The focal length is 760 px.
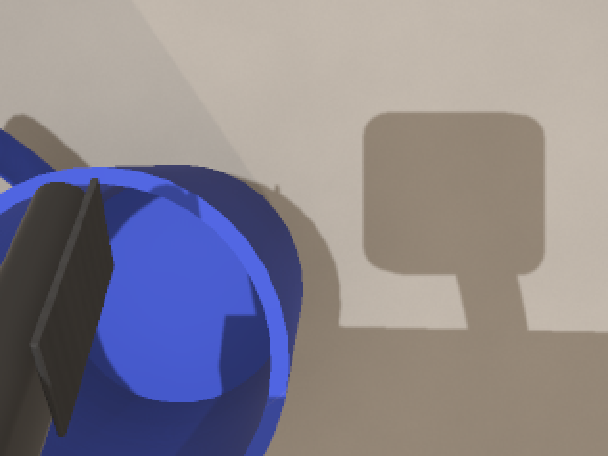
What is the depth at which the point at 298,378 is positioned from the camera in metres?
0.210

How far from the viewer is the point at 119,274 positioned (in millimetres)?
205

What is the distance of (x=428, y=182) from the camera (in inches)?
8.02

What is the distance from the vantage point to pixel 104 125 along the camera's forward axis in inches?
8.08

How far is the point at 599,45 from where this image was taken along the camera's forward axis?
199 millimetres

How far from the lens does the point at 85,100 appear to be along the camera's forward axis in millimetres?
205

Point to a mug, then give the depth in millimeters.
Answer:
[150,332], 206 millimeters

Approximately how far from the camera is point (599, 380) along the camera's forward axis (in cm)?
20.7

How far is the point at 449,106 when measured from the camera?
0.662 ft
